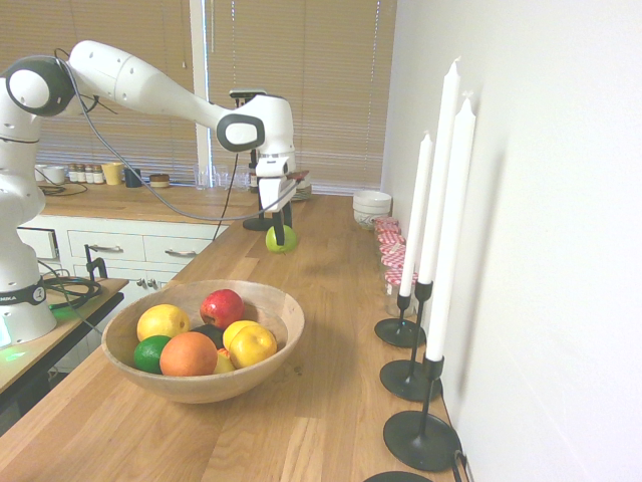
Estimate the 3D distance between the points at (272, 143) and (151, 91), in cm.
27.4
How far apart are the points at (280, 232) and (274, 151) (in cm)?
19.5
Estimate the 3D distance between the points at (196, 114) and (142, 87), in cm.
15.2
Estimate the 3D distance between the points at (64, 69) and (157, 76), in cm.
17.2
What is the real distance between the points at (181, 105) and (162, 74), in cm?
9.0
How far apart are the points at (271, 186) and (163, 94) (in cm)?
31.1
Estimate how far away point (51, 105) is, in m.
0.781
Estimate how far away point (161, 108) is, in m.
0.889
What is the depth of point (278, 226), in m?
0.956
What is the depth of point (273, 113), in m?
0.875
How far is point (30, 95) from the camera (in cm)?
75.5
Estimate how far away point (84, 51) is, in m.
0.793
